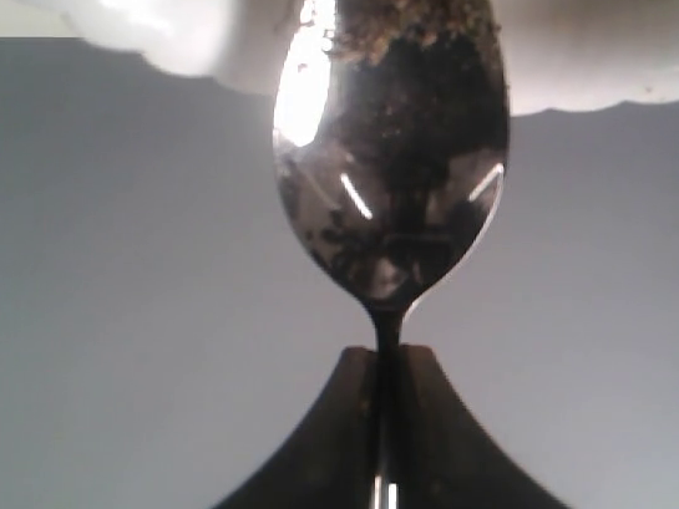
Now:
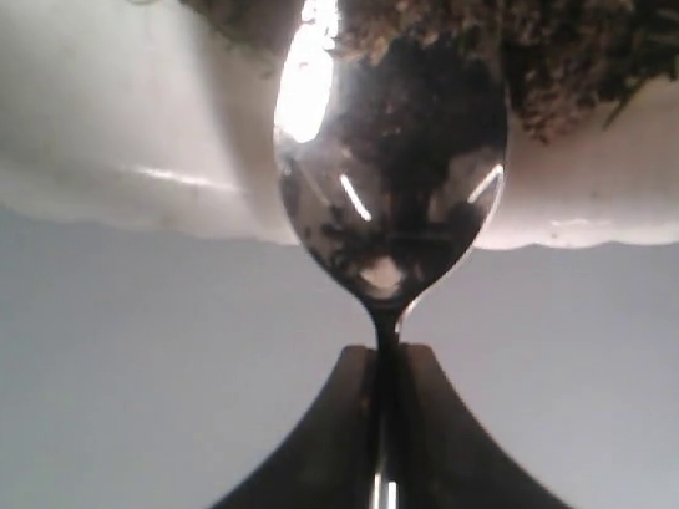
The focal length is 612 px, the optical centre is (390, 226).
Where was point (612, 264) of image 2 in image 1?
[641, 217]
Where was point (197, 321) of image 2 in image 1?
[226, 276]
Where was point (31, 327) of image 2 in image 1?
[65, 282]
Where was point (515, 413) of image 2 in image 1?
[542, 366]
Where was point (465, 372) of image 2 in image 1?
[492, 326]
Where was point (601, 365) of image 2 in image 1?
[629, 318]
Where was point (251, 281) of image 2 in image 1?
[277, 237]
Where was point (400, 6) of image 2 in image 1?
moved
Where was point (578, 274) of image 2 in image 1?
[607, 227]
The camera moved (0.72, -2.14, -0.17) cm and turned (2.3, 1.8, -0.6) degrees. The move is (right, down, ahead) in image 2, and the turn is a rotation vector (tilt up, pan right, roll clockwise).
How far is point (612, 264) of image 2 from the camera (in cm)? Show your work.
In image 1: (641, 217)
Lens distortion: small
With the camera's turn undone = (641, 217) rotated by (-2.3, -1.8, 0.6) degrees = (619, 244)
Shift in y = 244 - 264 = -20 px
Pixels from centre = 244 - 226 = 18 px
Depth = (focal length * move down - pixels from centre * move ahead) / shift = (612 * (-2.14) - 18 * (-0.17)) / (-20) = (-1309.68 - (-3.06)) / (-20) = -1306.62 / (-20) = 65.3 cm
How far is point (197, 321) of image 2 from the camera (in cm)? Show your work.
In image 1: (226, 276)
Lens distortion: small
With the camera's turn undone = (226, 276) rotated by (-2.3, -1.8, 0.6) degrees = (204, 300)
Shift in y = 300 - 321 = -21 px
Pixels from centre = 300 - 226 = 74 px
Depth = (focal length * move down - pixels from centre * move ahead) / shift = (612 * (-2.14) - 74 * (-0.17)) / (-21) = (-1309.68 - (-12.58)) / (-21) = -1297.1 / (-21) = 61.8 cm
